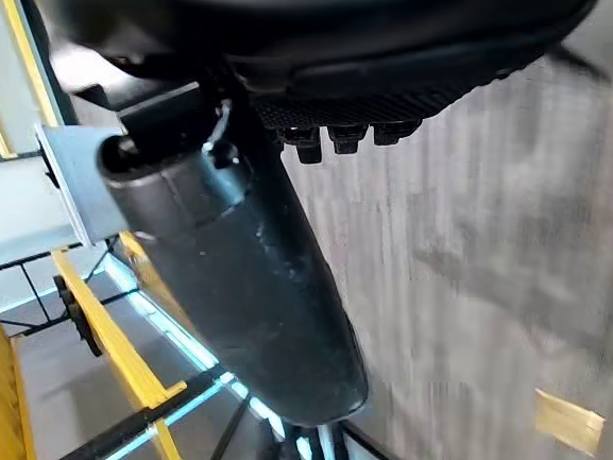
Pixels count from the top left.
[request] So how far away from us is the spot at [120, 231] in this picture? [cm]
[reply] It's about 154.4 cm away.
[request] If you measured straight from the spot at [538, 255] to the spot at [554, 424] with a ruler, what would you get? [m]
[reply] Approximately 0.377 m.
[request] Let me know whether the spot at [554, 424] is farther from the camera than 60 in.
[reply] no
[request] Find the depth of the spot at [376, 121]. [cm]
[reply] I'd estimate 8.1 cm.
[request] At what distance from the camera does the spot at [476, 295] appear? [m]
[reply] I'd say 0.692 m.
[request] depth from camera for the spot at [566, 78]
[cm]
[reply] The spot at [566, 78] sits about 47.5 cm away.
